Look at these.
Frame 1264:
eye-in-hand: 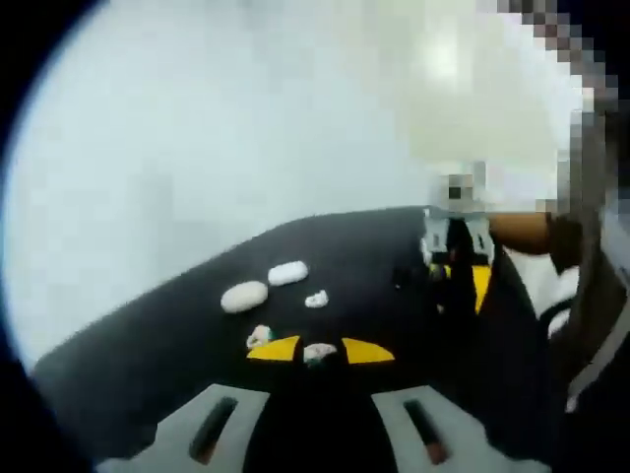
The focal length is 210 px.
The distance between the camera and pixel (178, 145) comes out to 46 cm.
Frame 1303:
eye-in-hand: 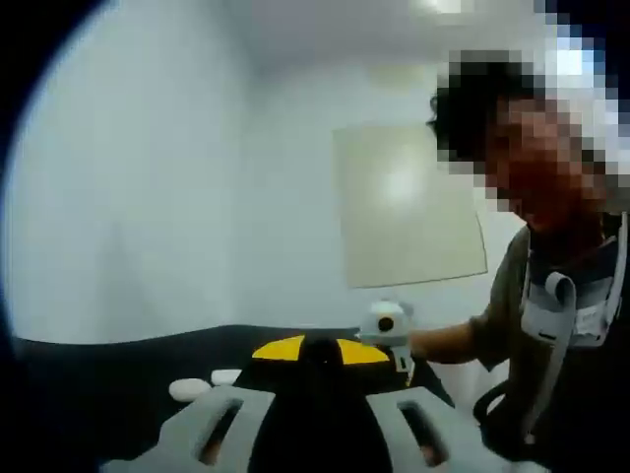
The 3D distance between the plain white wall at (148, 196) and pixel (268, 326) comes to 68 cm.
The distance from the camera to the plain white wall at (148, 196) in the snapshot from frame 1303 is 47 cm.
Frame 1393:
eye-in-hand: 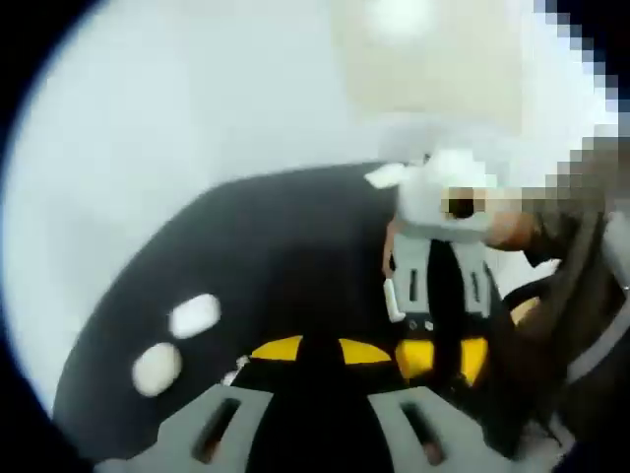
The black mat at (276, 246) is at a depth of 30 cm.
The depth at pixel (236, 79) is 47 cm.
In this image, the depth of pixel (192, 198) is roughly 62 cm.
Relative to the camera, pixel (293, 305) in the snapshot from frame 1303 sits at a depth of 83 cm.
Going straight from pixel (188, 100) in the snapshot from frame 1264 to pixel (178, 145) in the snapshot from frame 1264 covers 18 cm.
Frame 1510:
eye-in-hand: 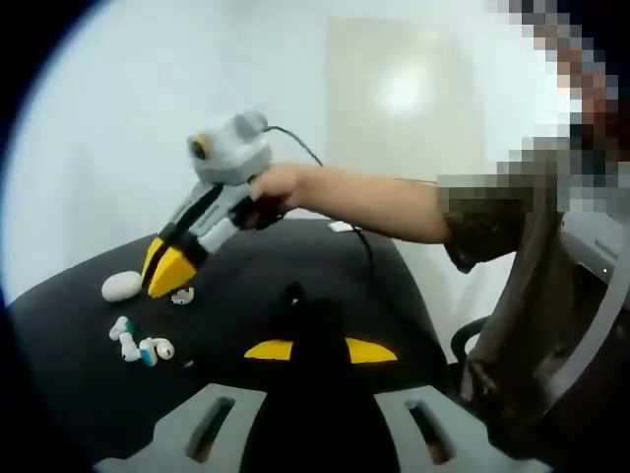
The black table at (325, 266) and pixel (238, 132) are 21 cm apart.
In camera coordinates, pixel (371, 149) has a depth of 65 cm.
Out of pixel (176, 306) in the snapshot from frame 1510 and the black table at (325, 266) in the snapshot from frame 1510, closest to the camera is pixel (176, 306) in the snapshot from frame 1510.
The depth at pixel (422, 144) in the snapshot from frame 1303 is 80 cm.
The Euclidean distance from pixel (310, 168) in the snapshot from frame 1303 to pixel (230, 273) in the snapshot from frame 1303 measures 61 cm.
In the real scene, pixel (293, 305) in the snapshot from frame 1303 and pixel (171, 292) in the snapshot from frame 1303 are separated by 49 cm, point to point.
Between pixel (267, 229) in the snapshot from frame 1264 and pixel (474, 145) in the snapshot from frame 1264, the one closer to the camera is pixel (474, 145) in the snapshot from frame 1264.
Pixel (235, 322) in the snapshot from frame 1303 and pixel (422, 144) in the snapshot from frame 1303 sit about 120 cm from each other.
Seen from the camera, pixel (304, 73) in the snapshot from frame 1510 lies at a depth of 60 cm.
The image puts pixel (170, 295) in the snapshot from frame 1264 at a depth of 33 cm.
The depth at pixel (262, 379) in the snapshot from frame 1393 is 7 cm.
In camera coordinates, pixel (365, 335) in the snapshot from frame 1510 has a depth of 15 cm.
